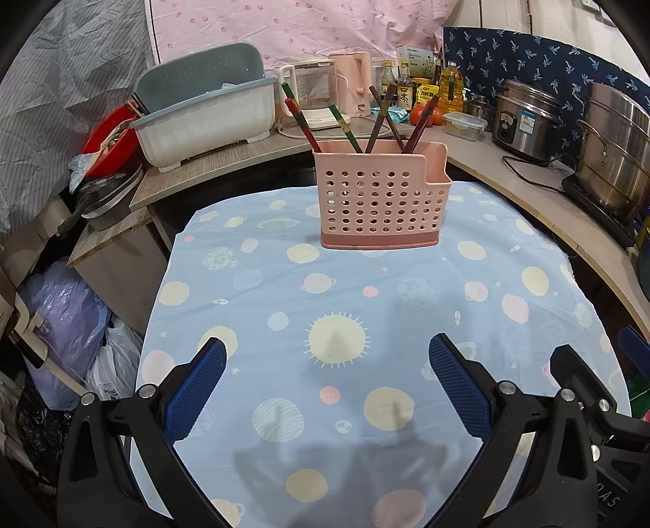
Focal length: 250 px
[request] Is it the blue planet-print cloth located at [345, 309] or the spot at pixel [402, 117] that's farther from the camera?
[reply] The spot at pixel [402, 117]
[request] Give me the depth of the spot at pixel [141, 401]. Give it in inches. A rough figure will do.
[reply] Approx. 2 in
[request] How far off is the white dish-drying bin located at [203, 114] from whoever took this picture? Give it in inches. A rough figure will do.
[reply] Approx. 19 in
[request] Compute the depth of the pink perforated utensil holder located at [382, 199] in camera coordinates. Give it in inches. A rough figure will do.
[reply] Approx. 12 in
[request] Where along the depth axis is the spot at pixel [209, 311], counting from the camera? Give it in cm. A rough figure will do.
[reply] Approx. 29 cm
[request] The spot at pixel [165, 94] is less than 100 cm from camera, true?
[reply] Yes
